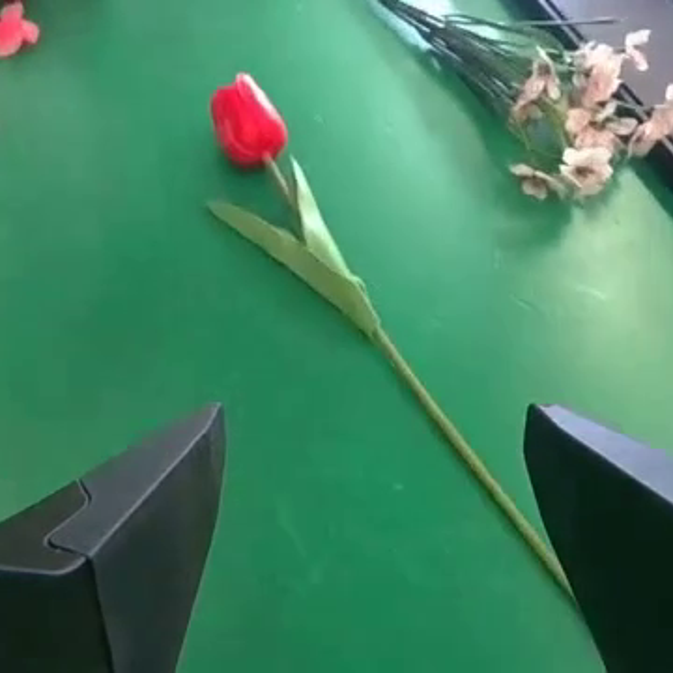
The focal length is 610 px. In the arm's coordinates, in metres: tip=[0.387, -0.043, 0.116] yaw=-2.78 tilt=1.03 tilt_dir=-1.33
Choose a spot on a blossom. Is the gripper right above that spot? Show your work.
Blossom: pixel (655, 129)
Where the gripper would land: (294, 607)
Gap right in the image ≈ 0.214 m
Gap up in the image ≈ 0.285 m
Image right, in the arm's axes = (cos(yaw), sin(yaw)) = (cos(-2.78), sin(-2.78)) = (-0.935, -0.354)
Image up, in the arm's axes = (-sin(yaw), cos(yaw)) = (0.354, -0.935)
Move = gap right × image right + gap up × image up = 0.214 × (-0.935, -0.354) + 0.285 × (0.354, -0.935) = (-0.099, -0.342) m
Goal = tip + move = (0.387, -0.043) + (-0.099, -0.342) = (0.288, -0.385) m
Distance to move = √((-0.099)² + (-0.342)²) = 0.356 m
Lined up (within 0.02 m)? 0.356 ≥ 0.02, so no
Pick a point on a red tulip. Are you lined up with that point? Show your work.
Red tulip: pixel (251, 129)
Where the gripper would land: (294, 607)
Gap right in the image ≈ -0.036 m
Gap up in the image ≈ 0.213 m
Image right, in the arm's axes = (cos(yaw), sin(yaw)) = (cos(-2.78), sin(-2.78)) = (-0.935, -0.354)
Image up, in the arm's axes = (-sin(yaw), cos(yaw)) = (0.354, -0.935)
Move = gap right × image right + gap up × image up = -0.036 × (-0.935, -0.354) + 0.213 × (0.354, -0.935) = (0.109, -0.186) m
Goal = tip + move = (0.387, -0.043) + (0.109, -0.186) = (0.496, -0.229) m
Distance to move = √(0.109² + (-0.186)²) = 0.216 m
Lined up (within 0.02 m)? 0.216 ≥ 0.02, so no
